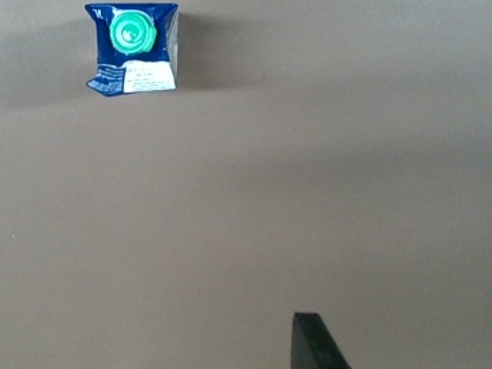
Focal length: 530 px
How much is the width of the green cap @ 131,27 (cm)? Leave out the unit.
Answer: 3.3
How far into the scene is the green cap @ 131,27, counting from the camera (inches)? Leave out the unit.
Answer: 15.3
